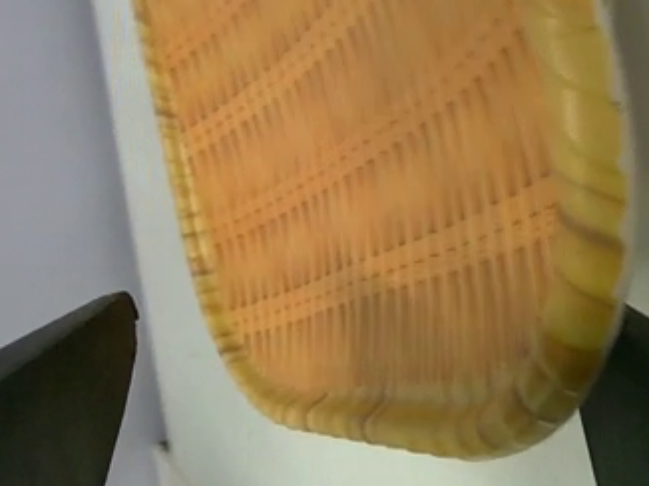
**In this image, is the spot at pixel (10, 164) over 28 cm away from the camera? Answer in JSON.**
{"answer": true}

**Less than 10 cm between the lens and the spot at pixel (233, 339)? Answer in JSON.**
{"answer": false}

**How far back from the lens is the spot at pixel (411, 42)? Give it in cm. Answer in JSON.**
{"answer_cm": 15.7}

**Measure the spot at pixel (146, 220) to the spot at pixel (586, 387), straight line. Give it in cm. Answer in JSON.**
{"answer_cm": 44.2}

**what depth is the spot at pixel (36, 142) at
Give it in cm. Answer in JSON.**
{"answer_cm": 54.2}

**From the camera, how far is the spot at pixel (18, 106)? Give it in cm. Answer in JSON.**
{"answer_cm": 53.1}

